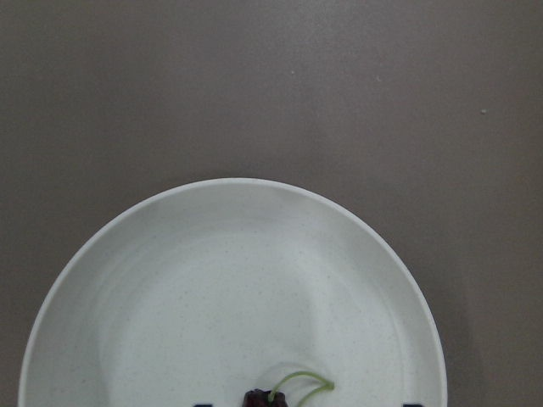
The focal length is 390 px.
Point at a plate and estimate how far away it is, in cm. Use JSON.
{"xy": [170, 280], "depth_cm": 20.8}
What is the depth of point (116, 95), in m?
0.229
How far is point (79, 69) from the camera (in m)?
0.230
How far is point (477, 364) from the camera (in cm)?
21.7
